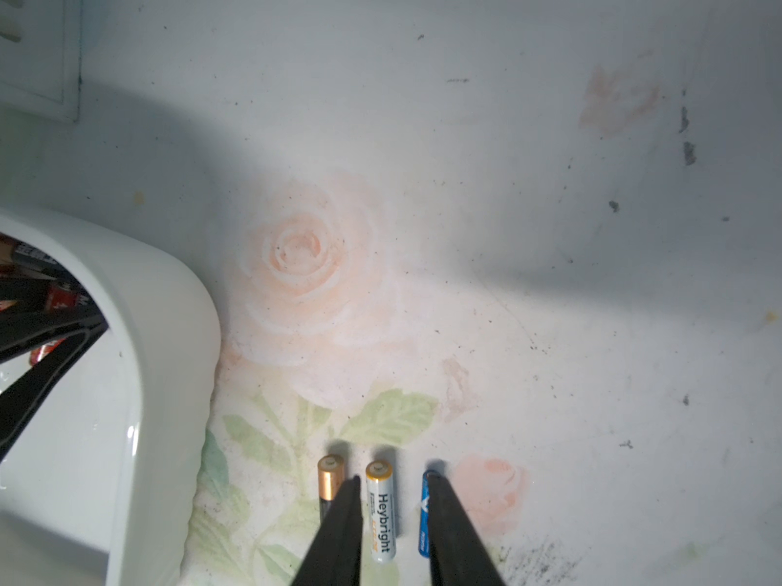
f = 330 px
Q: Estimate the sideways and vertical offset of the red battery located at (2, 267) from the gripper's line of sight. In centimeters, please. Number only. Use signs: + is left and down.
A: (20, -3)
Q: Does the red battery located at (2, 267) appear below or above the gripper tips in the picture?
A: above
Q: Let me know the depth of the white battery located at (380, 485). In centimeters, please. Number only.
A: 17
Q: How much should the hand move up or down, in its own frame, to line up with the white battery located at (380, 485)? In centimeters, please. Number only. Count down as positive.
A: 7
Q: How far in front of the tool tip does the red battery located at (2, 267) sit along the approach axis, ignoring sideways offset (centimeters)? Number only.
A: 9
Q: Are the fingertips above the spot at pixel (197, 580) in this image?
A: yes
